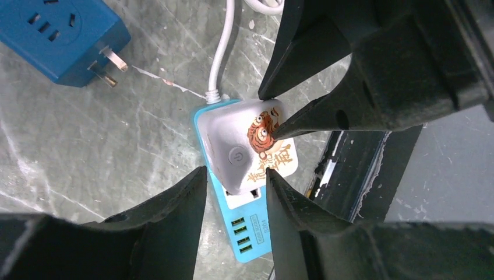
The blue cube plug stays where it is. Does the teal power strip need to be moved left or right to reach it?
left

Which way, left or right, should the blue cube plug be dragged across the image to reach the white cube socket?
right

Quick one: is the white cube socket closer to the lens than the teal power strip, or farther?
closer

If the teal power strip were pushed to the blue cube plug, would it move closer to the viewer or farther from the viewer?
closer

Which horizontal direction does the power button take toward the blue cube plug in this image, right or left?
left

